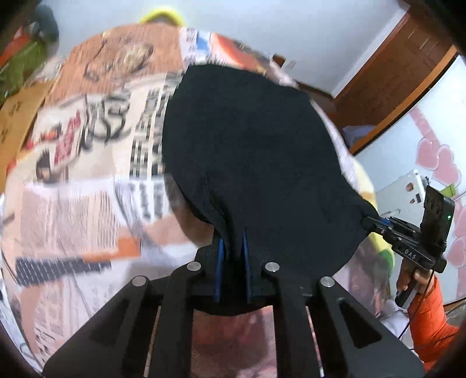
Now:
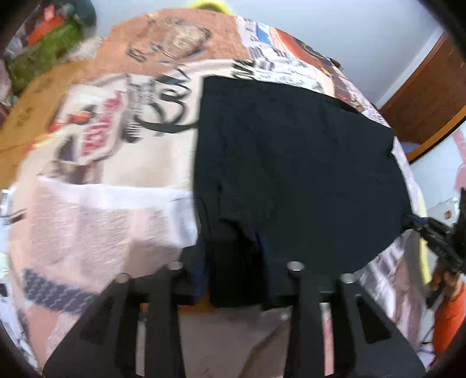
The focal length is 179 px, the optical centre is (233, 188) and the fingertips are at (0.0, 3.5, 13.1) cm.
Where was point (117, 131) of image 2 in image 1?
[77, 144]
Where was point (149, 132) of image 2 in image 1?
[99, 142]
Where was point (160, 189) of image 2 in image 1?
[107, 180]
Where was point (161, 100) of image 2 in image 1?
[108, 116]
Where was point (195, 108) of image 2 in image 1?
[130, 121]
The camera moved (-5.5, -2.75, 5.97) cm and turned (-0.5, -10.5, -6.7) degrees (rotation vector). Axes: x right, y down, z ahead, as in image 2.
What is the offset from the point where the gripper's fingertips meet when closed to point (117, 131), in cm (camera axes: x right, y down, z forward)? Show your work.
Match in image 1: (77, 144)
Lens distortion: too large to triangulate
Depth ≈ 17.4 cm
Right of the camera ≈ -13.9 cm
Down from the camera ≈ -6.7 cm
From the fingertips = (right, down, depth) - fingertips = (-13.9, -6.7, 17.4) - (0.0, 3.5, 13.1) = (-13.9, -10.2, 4.3) cm
Between the fingers? no
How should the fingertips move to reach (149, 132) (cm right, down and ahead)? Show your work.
Match in image 1: (99, 142)
Lens distortion: too large to triangulate
Depth ≈ 17.7 cm
Right of the camera ≈ -9.4 cm
Down from the camera ≈ -6.2 cm
From the fingertips = (right, down, depth) - fingertips = (-9.4, -6.2, 17.7) - (0.0, 3.5, 13.1) = (-9.4, -9.7, 4.6) cm
Between the fingers? no
